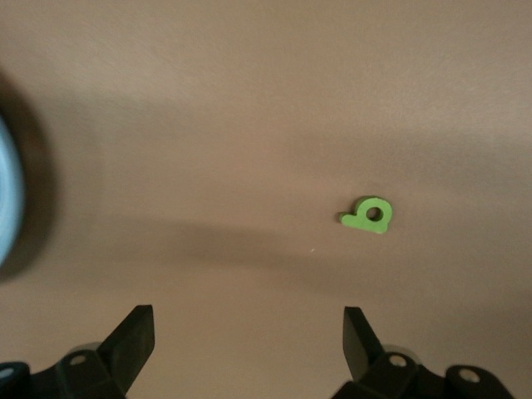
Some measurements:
### In order to align with the blue plate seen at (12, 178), should the arm translate left or right?
Left

### What distance separates the blue plate from the camera?
About 8.2 inches

